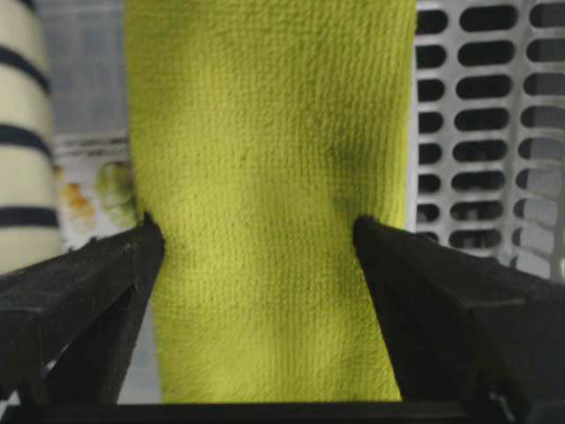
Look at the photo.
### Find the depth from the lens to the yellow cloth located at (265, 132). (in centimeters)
14.2 centimeters

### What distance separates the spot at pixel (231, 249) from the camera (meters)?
0.150 meters

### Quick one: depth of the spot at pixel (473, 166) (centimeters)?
25.4 centimeters

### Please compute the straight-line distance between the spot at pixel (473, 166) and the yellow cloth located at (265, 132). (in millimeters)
146 millimeters

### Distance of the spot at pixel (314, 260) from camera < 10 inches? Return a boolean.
true

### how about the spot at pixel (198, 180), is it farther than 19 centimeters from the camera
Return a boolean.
false

